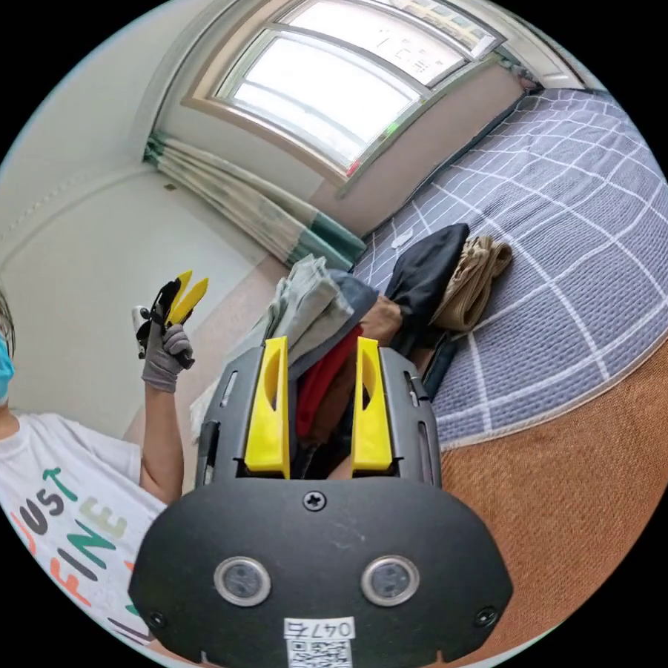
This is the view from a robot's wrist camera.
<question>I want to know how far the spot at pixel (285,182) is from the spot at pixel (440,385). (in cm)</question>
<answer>231.8</answer>
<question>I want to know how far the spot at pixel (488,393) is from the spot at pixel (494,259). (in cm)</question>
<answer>36.6</answer>
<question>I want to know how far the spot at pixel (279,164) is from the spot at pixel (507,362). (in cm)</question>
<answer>244.2</answer>
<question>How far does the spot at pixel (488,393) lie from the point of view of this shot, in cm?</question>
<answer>38.1</answer>
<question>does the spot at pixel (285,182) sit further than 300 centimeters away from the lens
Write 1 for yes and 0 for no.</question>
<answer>0</answer>
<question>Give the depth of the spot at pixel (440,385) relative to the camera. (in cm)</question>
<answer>50.5</answer>
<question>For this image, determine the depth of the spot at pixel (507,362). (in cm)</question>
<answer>37.6</answer>
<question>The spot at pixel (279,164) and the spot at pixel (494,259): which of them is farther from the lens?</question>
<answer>spot at pixel (279,164)</answer>
